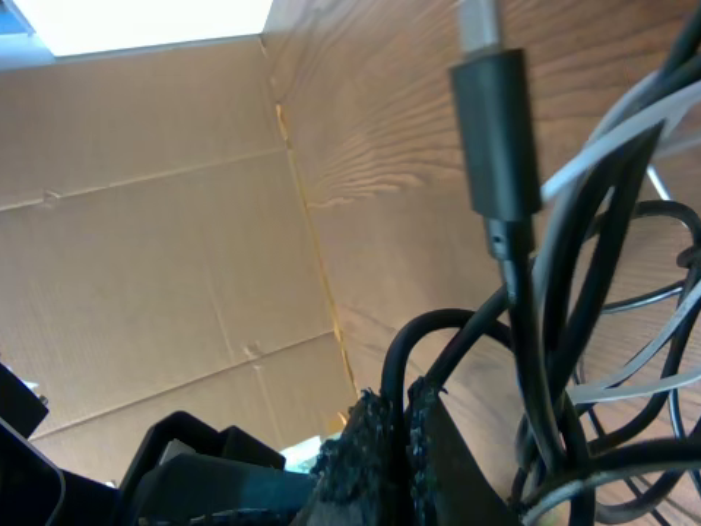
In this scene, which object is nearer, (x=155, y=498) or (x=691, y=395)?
(x=155, y=498)

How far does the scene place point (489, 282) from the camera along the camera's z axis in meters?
0.411

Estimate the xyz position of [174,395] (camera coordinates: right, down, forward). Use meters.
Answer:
(-0.326, 0.246, 0.907)

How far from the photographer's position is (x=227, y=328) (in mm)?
928

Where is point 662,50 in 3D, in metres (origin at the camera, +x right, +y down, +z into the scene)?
(0.148, -0.101, 0.213)

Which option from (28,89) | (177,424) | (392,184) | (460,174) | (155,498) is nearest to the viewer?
(155,498)

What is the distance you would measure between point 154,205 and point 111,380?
322 millimetres

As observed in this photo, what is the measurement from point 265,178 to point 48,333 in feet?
1.502

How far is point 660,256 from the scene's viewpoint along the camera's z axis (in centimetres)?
24.4

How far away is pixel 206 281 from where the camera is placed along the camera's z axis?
0.912 m

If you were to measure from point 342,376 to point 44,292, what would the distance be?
56.1cm

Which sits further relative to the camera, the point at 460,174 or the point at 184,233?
the point at 184,233

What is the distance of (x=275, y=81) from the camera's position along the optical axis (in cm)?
91.1

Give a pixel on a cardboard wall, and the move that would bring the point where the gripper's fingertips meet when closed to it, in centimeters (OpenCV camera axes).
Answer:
(142,234), offset (-37.7, -8.6, 77.9)

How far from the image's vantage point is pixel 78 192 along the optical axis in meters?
0.841

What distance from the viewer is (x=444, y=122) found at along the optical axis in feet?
1.337

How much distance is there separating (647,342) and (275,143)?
2.594 feet

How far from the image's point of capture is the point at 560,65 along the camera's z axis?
27.2 cm
